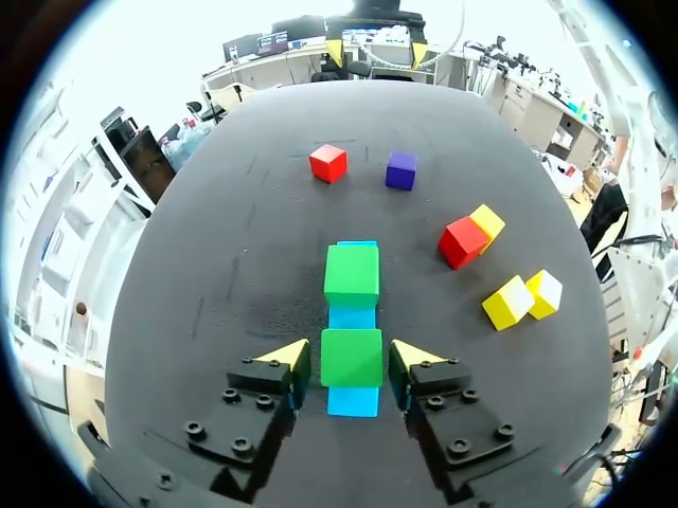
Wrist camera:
Q: How far into the scene is the spot at (191, 163), counting from the camera?
A: Looking through the camera, the spot at (191, 163) is about 31.1 centimeters away.
Q: How much extra depth does the spot at (200, 156) have over the spot at (436, 410)?
A: Behind the spot at (436, 410), at a greater camera distance, sits the spot at (200, 156), by 25.8 centimeters.
Q: Report the depth value at the green cube at (352, 359).
A: The green cube at (352, 359) is at a depth of 10.6 centimeters.
Q: Which of the spot at (212, 370) or the spot at (288, 197) is the shorter distance from the camera?
A: The spot at (212, 370) and the spot at (288, 197) differ in depth, and the closer of them is the spot at (212, 370).
